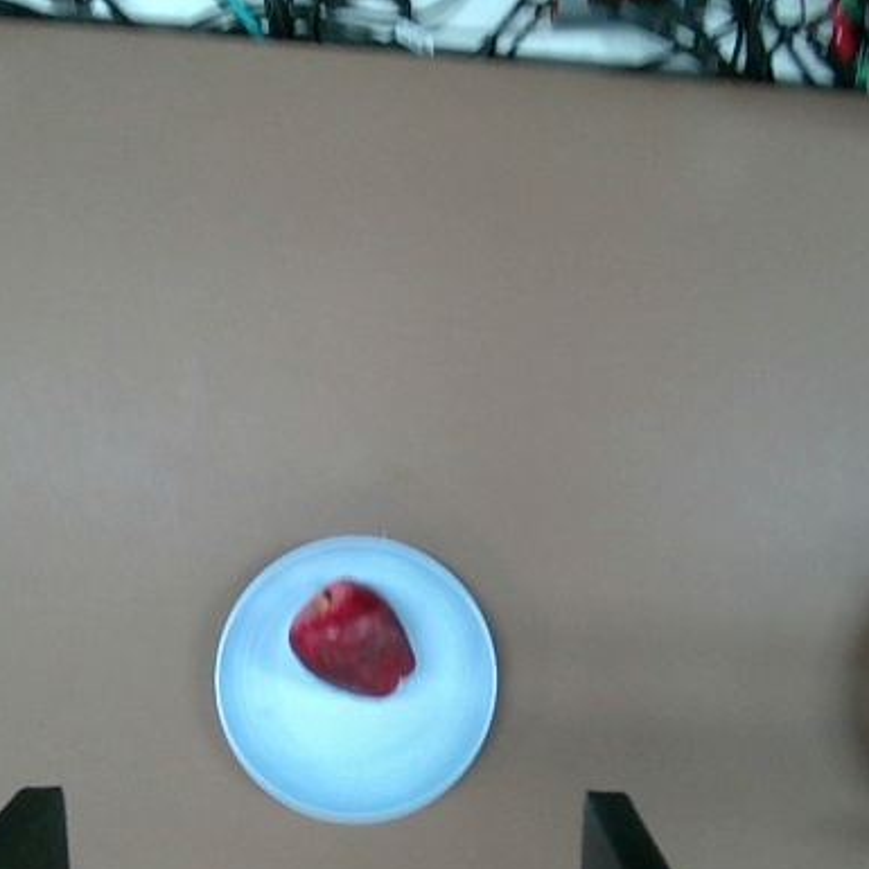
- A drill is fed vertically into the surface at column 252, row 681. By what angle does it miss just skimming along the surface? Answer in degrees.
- about 72 degrees
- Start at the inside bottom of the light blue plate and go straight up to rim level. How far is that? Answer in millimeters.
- about 16 mm
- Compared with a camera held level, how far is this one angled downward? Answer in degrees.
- about 83 degrees
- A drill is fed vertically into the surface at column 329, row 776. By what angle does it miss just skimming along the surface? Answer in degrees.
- about 74 degrees
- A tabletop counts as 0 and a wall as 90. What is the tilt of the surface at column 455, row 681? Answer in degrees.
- about 16 degrees
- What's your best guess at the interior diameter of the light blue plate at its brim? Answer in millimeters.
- about 190 mm
